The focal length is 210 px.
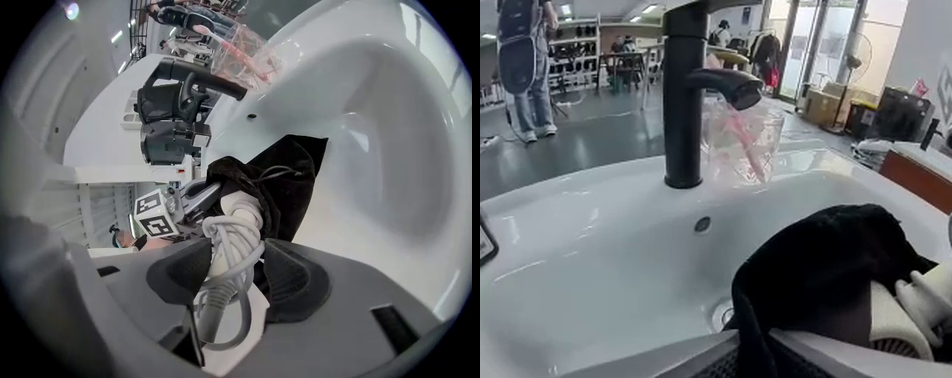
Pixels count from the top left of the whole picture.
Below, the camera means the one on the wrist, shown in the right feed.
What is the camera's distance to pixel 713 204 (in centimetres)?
23.9

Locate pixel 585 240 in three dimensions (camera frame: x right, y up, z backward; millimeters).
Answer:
(-117, -41, -180)

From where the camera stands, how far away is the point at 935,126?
73.0cm

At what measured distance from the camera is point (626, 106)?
271.7 centimetres

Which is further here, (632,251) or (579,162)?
(579,162)

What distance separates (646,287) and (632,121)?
232.5 centimetres

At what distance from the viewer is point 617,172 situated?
0.260 meters

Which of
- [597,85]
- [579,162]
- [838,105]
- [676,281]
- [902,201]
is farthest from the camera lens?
[597,85]

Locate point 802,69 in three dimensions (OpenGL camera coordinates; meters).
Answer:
(1.589, 2.399, -3.828)

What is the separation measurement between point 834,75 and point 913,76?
140.5 centimetres

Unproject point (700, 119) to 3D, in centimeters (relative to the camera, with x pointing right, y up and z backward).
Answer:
(-1.6, 7.1, -22.4)

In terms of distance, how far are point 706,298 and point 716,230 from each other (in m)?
0.087

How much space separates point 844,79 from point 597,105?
3.634 meters

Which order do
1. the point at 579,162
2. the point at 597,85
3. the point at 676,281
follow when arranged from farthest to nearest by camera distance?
the point at 597,85
the point at 579,162
the point at 676,281

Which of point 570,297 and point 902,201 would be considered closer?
point 570,297

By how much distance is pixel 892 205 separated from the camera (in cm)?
26.7

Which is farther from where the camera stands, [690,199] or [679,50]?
[690,199]

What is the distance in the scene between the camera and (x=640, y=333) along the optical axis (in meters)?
0.206

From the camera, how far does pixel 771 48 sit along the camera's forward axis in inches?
155.03

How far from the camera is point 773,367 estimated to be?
0.246 feet

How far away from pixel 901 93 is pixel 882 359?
9.966 ft

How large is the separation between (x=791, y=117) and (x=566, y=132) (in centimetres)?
289.0

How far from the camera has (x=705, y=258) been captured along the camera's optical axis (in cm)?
24.6
